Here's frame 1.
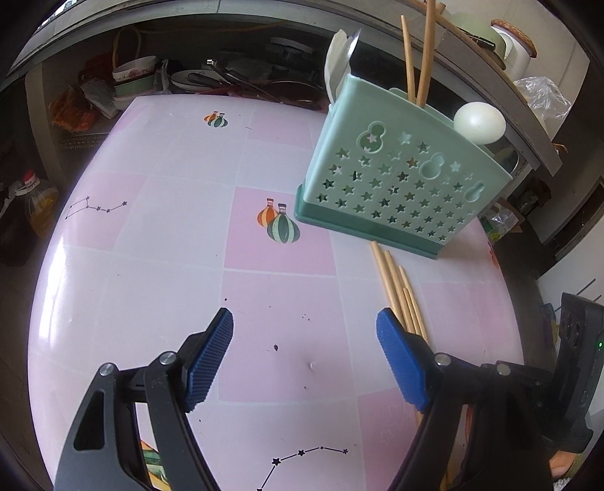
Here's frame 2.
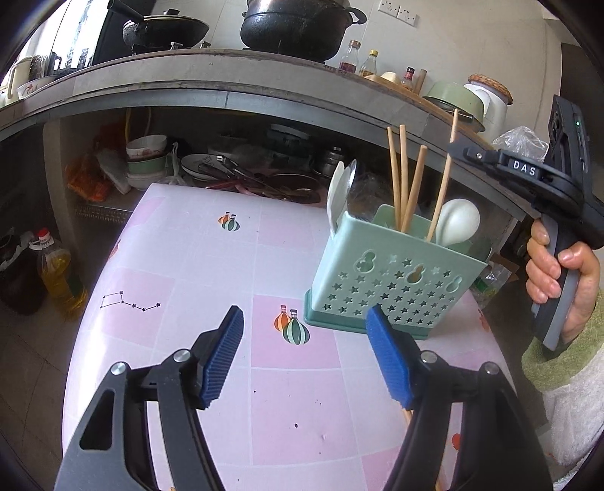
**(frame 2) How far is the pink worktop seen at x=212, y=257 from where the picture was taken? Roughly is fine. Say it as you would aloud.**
Thirty-one centimetres

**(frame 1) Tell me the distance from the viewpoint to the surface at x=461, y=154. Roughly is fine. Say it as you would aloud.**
Fourteen centimetres

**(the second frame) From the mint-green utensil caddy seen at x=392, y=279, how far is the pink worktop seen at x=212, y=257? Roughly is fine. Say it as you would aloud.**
Twenty-four centimetres

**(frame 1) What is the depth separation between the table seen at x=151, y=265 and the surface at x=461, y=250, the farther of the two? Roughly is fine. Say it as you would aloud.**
Fourteen centimetres

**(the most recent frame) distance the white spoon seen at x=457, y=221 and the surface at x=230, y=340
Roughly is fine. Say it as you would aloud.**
Twenty-five centimetres

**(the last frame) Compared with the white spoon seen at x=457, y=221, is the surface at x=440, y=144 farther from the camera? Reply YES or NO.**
YES

